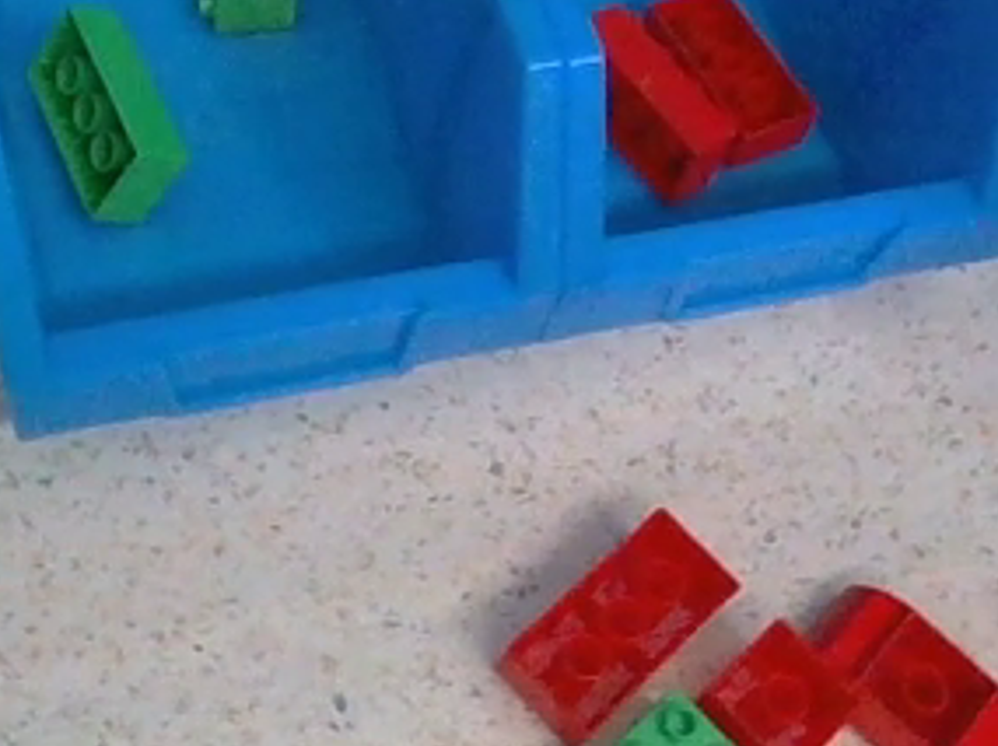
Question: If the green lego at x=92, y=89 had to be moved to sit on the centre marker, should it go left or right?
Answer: right

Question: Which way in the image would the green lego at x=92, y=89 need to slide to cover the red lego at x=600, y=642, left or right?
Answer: right

